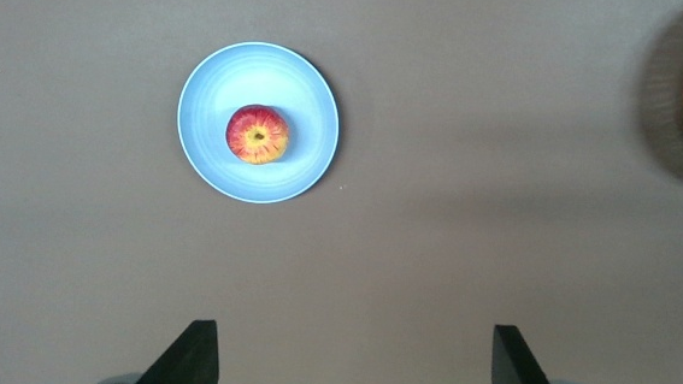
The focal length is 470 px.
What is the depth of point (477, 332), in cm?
66.4
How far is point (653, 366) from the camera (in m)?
0.676
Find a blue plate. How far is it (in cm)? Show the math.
Location: (254, 72)
Edges: (257, 42), (257, 202)
Size in the image = 202 − 42 = 160 px
Physical size ≈ 19.9 cm
Depth = focal length × physical size ÷ size in the image = 470 × 19.9 ÷ 160 = 58.5 cm
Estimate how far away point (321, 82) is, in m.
0.569
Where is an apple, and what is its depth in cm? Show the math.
Location: (257, 130)
Edges: (225, 134), (288, 134)
Size in the image = 288 − 225 = 63 px
Physical size ≈ 7.1 cm
Depth = focal length × physical size ÷ size in the image = 470 × 7.1 ÷ 63 = 53.0 cm
